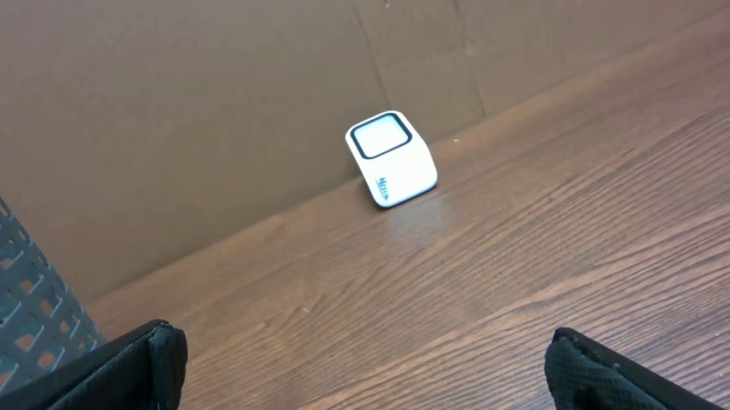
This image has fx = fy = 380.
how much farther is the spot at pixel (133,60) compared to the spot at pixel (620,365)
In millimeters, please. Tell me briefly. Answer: By about 448 millimetres.
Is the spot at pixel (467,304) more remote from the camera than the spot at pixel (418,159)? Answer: nope
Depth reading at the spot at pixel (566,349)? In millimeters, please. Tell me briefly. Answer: I'd say 88 millimetres.
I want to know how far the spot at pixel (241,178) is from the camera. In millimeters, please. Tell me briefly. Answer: Around 616 millimetres.
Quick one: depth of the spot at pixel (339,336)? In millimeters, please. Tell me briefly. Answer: 346 millimetres or so.
